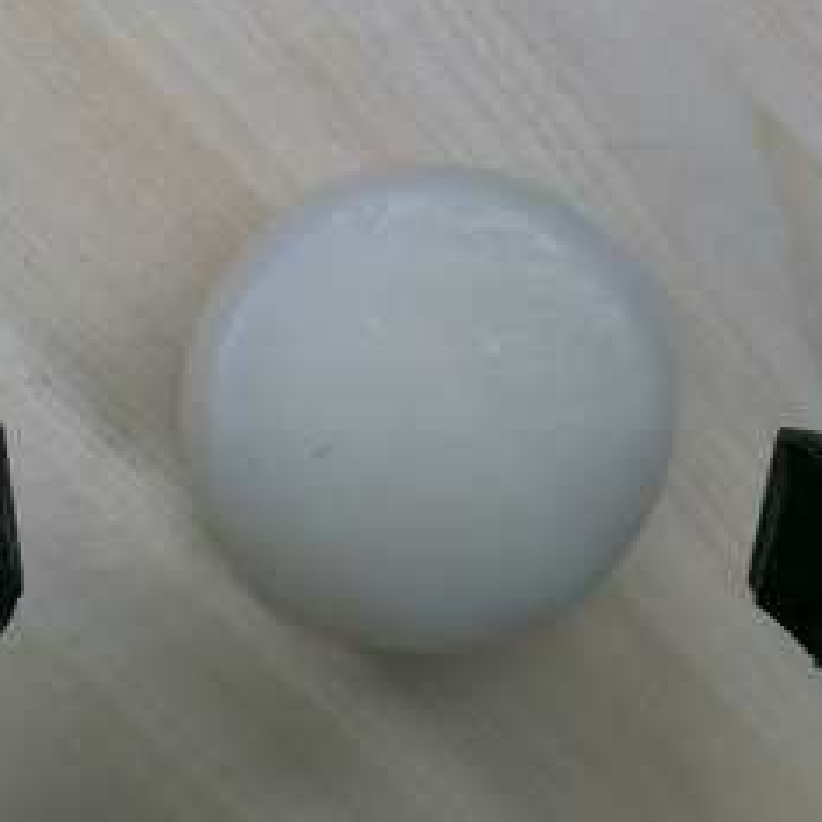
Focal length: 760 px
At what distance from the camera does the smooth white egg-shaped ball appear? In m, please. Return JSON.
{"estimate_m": 0.091}
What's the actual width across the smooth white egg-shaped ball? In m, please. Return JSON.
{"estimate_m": 0.062}
